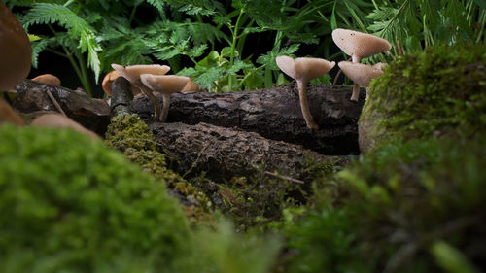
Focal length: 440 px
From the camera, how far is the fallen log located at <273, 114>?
11 inches
